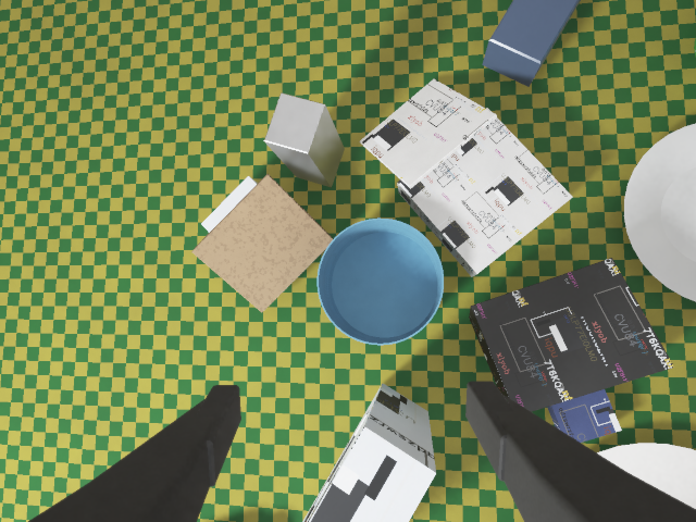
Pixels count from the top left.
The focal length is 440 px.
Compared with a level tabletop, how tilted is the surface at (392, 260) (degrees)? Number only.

0

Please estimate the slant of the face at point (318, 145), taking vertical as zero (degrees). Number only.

0

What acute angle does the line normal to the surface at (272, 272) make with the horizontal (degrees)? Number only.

63

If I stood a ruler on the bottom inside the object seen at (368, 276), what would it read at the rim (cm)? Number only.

5.6

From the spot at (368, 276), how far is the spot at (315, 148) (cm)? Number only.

13.5

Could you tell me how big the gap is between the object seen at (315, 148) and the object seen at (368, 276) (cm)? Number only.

5.8

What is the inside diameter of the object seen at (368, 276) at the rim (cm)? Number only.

10.4

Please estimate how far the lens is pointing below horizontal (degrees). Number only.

80

